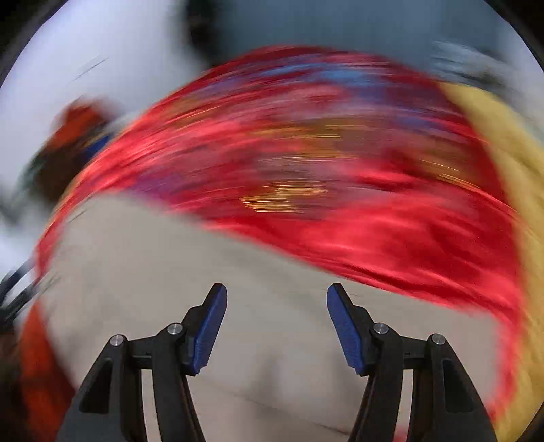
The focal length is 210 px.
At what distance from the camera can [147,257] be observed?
0.819 ft

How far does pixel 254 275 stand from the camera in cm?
24.4

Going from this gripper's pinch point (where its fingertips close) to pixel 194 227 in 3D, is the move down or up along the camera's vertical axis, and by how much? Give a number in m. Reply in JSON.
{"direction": "up", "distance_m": 0.046}

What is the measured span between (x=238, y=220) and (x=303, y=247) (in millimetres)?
95

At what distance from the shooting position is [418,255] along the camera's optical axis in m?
0.231

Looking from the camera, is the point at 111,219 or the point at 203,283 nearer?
the point at 203,283

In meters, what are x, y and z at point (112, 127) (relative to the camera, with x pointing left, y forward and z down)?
(1.486, 1.301, -0.982)

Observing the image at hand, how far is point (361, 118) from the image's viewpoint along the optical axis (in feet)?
1.268

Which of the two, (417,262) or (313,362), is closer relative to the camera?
(313,362)

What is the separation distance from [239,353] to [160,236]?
0.626ft

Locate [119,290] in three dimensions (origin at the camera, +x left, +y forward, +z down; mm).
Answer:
(212, 223, 77)

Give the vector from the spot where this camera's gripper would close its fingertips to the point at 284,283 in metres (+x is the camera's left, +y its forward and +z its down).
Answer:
(-0.011, 0.107, 0.019)

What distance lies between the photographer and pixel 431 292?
205 millimetres

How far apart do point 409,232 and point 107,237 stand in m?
0.467

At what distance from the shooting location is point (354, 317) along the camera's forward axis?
87mm

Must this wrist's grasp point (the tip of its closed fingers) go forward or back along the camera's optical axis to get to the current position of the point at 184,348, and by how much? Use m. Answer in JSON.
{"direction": "back", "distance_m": 0.060}

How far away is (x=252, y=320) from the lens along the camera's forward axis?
218mm

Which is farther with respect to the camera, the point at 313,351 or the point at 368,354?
the point at 313,351

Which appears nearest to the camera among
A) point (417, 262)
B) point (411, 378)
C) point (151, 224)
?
point (411, 378)

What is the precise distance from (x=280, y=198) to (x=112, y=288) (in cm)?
27.9

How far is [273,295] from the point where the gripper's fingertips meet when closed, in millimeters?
106

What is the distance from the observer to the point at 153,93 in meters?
1.647

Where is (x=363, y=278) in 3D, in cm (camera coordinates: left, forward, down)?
(-10.6, 22.9, 5.3)

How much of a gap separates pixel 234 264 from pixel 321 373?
16.3 cm

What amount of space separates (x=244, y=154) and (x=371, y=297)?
0.979ft

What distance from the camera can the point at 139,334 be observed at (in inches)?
7.74

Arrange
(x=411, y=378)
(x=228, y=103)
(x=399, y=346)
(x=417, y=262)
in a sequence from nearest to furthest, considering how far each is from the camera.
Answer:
(x=399, y=346) → (x=411, y=378) → (x=417, y=262) → (x=228, y=103)
